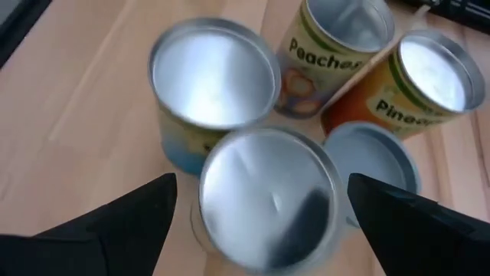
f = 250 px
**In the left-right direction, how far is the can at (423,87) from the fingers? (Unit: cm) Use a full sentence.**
The arm's lateral step to align the jaws with the can at (423,87) is 10.4 cm right.

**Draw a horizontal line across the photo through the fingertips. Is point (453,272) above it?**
No.

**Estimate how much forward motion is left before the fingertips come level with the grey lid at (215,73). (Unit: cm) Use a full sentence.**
The grey lid at (215,73) lies ahead of the gripper tips, along the gripper axis, by 3.9 cm.

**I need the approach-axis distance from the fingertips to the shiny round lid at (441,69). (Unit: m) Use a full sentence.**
The axial distance from the jaws to the shiny round lid at (441,69) is 0.077 m.

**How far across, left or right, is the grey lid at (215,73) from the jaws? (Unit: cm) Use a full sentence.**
Seen from the wrist camera, the grey lid at (215,73) is offset from the fingertips by 2.5 cm left.

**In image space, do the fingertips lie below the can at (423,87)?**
Yes.

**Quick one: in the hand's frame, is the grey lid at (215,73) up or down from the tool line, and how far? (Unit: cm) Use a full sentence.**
The gripper's vertical error to the grey lid at (215,73), expressed in its own frame, is 4.2 cm up.

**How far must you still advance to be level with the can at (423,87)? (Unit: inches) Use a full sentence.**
For the fingertips to be even with the can at (423,87), the arm must advance 2.5 in.

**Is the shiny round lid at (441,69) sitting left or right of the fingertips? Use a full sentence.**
The shiny round lid at (441,69) is positioned to the gripper's right.

